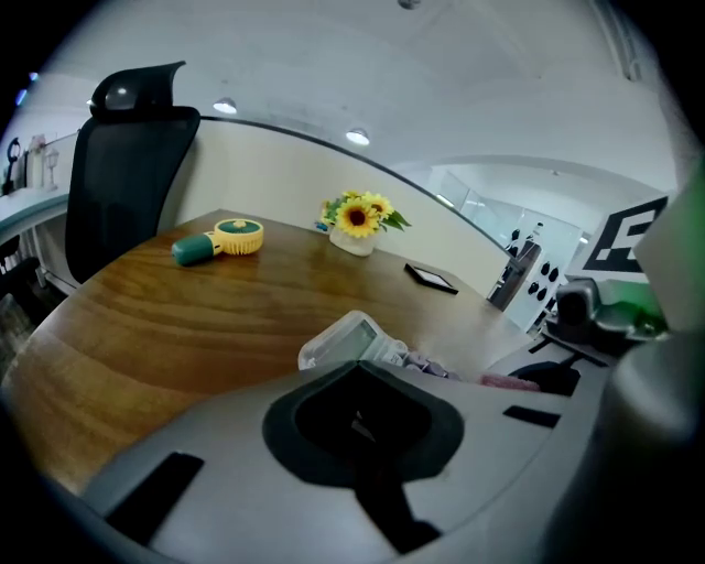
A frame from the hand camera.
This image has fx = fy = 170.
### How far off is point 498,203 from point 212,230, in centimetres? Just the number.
455.8

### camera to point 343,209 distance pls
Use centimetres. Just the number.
36.4

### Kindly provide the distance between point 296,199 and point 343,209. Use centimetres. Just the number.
20.4

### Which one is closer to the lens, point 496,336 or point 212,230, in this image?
point 212,230

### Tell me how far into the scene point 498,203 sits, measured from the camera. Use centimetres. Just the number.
281.1

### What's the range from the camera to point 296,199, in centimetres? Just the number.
46.9

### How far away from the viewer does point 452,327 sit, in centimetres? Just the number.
28.5

